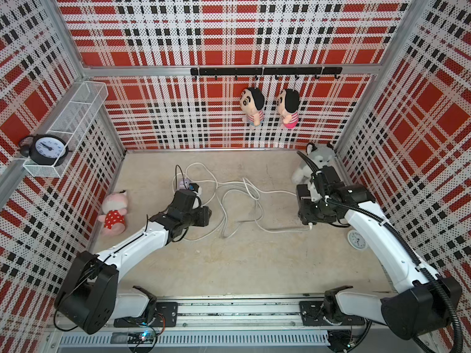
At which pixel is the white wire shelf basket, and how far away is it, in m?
(87, 103), 0.804 m
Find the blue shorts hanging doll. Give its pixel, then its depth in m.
(252, 101), 0.926 m
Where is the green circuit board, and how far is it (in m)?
(150, 336), 0.697 m
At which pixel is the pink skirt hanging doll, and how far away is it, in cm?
(288, 103), 94.2 cm
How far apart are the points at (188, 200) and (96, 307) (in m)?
0.340
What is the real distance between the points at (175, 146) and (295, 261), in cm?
83.6
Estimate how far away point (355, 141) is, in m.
1.137
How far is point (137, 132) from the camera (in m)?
1.193
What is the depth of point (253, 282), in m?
0.818
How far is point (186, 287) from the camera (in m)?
0.814
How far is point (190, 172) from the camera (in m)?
1.159
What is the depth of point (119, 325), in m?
0.727
